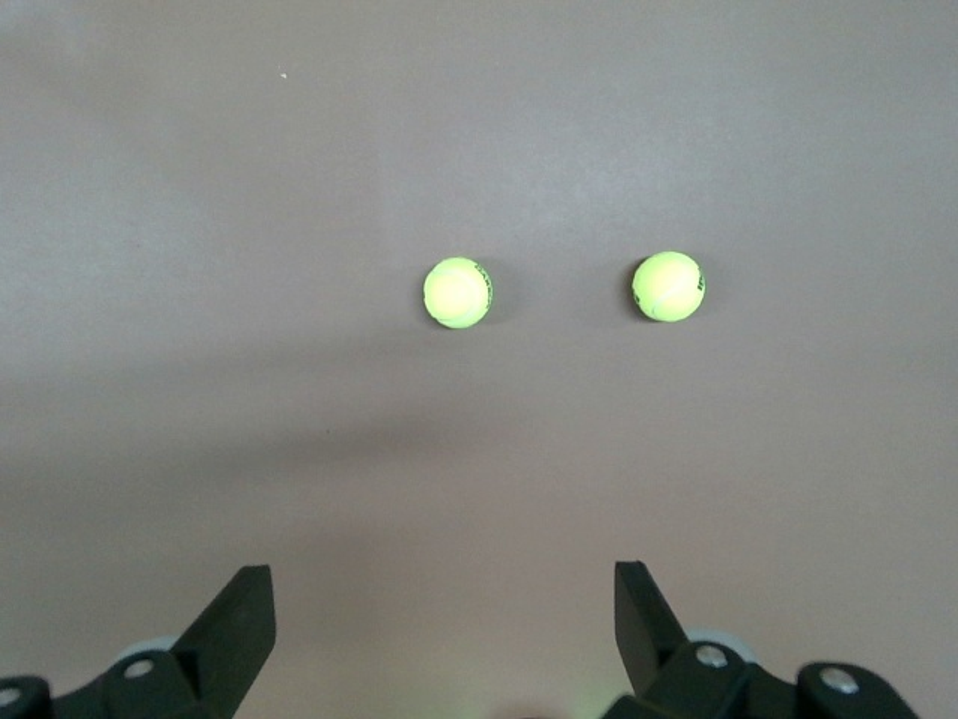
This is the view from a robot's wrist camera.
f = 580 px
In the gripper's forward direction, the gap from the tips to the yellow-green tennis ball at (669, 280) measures 15 in.
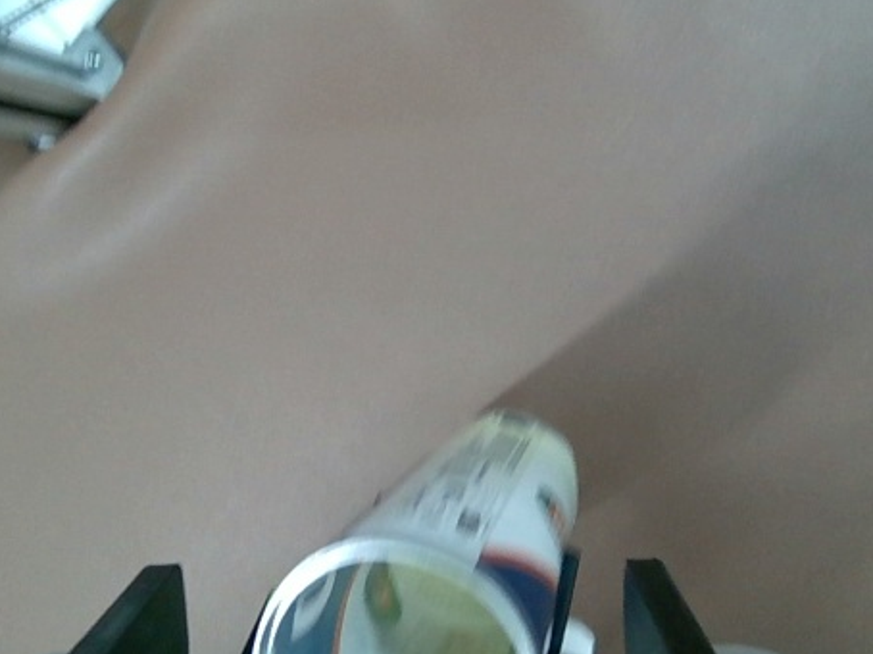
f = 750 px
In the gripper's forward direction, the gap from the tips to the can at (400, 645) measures 2 in.
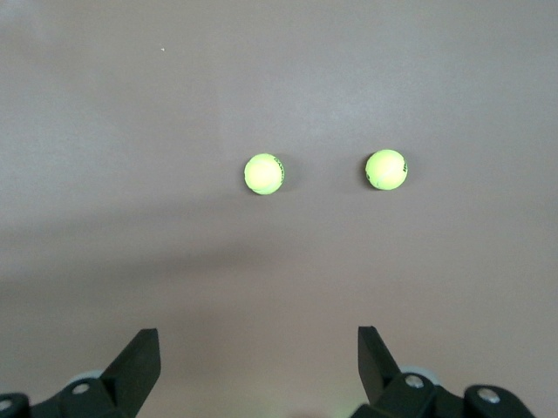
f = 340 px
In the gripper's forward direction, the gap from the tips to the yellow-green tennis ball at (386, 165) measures 15 in.
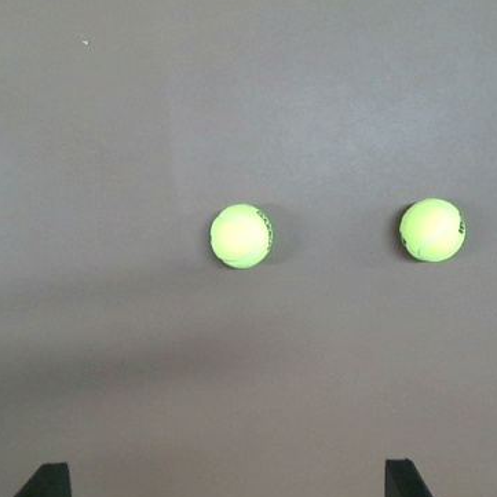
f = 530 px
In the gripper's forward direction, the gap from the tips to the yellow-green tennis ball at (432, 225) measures 16 in.
